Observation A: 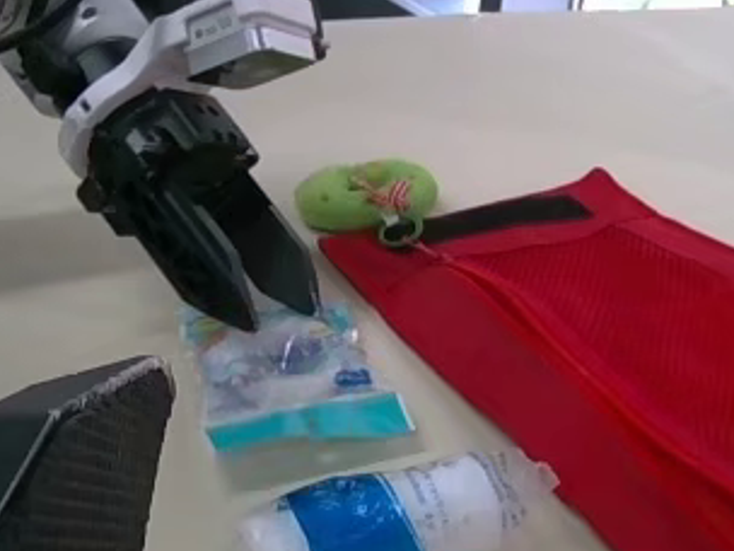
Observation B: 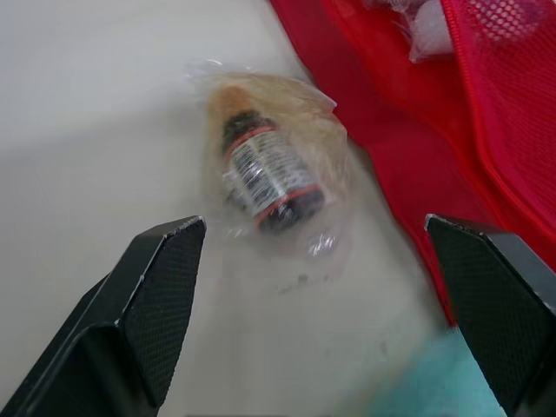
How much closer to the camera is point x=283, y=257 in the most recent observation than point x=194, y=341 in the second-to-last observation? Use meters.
0.257 metres
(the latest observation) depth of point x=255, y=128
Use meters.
Approximately 0.127 metres
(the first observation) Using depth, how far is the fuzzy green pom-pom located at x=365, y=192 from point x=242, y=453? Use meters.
Approximately 0.178 metres
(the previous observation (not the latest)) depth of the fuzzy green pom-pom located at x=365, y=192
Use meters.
Approximately 0.472 metres
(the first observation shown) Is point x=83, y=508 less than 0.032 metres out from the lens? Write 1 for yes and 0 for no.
0
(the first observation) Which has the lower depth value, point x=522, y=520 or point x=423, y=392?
Point x=522, y=520
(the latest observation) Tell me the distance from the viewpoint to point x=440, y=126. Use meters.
Approximately 0.150 metres
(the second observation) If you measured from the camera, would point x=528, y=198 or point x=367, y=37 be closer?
Point x=528, y=198
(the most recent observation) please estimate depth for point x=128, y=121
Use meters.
Approximately 0.142 metres
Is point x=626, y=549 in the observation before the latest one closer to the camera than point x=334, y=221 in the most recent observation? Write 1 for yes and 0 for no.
0
